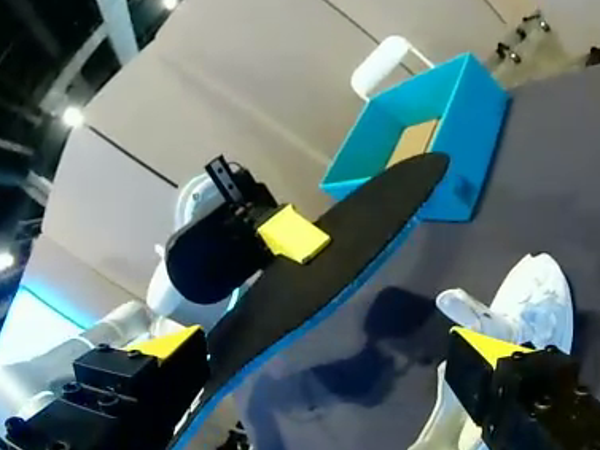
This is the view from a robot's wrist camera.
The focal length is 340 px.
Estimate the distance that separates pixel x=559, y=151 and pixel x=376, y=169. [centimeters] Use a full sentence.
From pixel x=559, y=151 to pixel x=376, y=169 it is 51 centimeters.

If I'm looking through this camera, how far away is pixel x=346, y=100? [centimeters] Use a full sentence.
Relative to the camera, pixel x=346, y=100 sits at a depth of 195 centimeters.

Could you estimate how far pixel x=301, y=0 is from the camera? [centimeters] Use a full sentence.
Measured from the camera, pixel x=301, y=0 is 169 centimeters away.

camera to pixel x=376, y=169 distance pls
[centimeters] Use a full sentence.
Relative to the camera, pixel x=376, y=169 sits at a depth of 87 centimeters.

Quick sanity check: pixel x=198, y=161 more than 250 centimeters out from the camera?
No

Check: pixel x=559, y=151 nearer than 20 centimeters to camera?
No

